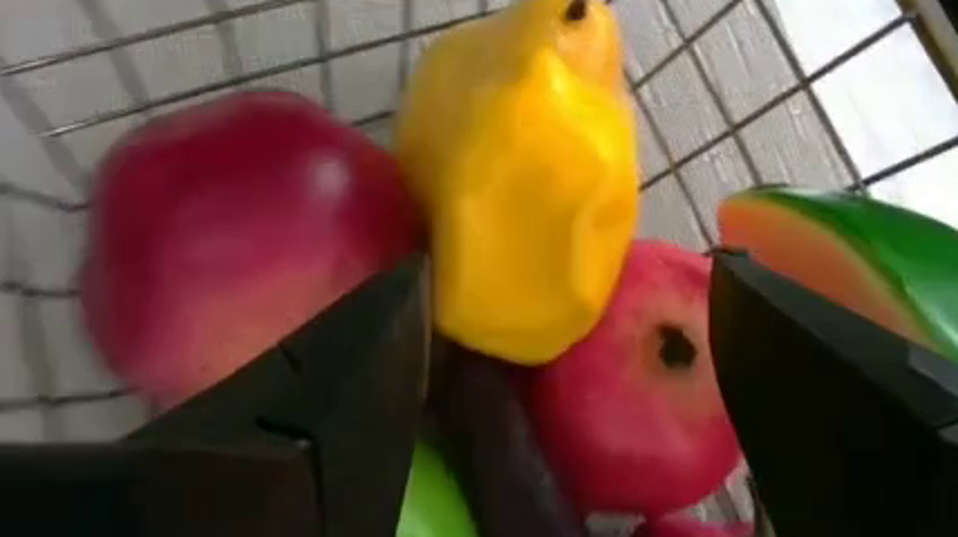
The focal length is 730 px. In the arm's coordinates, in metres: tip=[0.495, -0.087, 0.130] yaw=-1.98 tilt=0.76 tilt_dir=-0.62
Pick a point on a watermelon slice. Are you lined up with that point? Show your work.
Watermelon slice: pixel (927, 318)
Spot straight below the gripper: (526, 336)
Error right in the image: about 0.063 m
Error up in the image: about -0.001 m
Image right, in the arm's axes = (cos(yaw), sin(yaw)) = (cos(-1.98), sin(-1.98)) = (-0.398, -0.917)
Image up, in the arm's axes = (-sin(yaw), cos(yaw)) = (0.917, -0.398)
Move = error right * image right + error up * image up = 0.063 * (-0.398, -0.917) + (-0.001) * (0.917, -0.398) = (-0.026, -0.057) m
New position = tip + move = (0.495, -0.087) + (-0.026, -0.057) = (0.469, -0.144) m
Distance to move = sqrt((-0.026)^2 + (-0.057)^2) = 0.063 m
Lined up (within 0.02 m)? 0.063 >= 0.02, so no
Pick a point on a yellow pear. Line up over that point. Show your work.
Yellow pear: pixel (527, 173)
Spot straight below the gripper: (526, 336)
Error right in the image: about -0.004 m
Error up in the image: about 0.028 m
Image right, in the arm's axes = (cos(yaw), sin(yaw)) = (cos(-1.98), sin(-1.98)) = (-0.398, -0.917)
Image up, in the arm's axes = (-sin(yaw), cos(yaw)) = (0.917, -0.398)
Move = error right * image right + error up * image up = -0.004 * (-0.398, -0.917) + 0.028 * (0.917, -0.398) = (0.027, -0.007) m
New position = tip + move = (0.495, -0.087) + (0.027, -0.007) = (0.522, -0.094) m
Distance to move = sqrt(0.027^2 + (-0.007)^2) = 0.028 m
Already lined up (within 0.02 m)? 0.028 >= 0.02, so no
